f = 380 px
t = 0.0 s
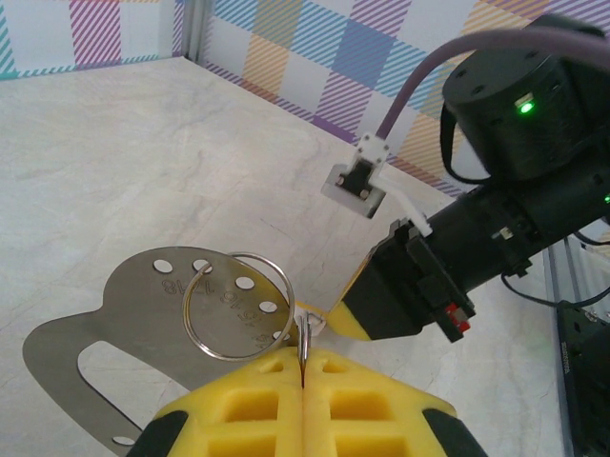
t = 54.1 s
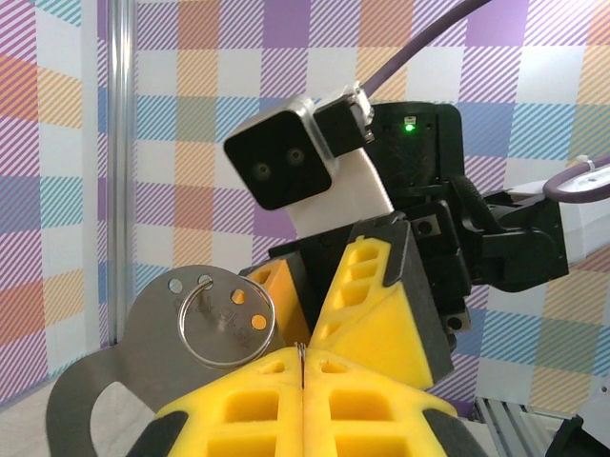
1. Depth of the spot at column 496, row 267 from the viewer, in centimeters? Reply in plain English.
I'd say 23.3 cm.
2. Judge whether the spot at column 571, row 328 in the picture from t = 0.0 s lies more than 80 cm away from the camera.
No.
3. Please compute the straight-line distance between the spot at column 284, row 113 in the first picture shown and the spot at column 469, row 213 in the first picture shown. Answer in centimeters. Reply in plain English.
~48.4 cm
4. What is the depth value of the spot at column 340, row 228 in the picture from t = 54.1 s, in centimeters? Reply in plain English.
The spot at column 340, row 228 in the picture from t = 54.1 s sits about 17.4 cm away.
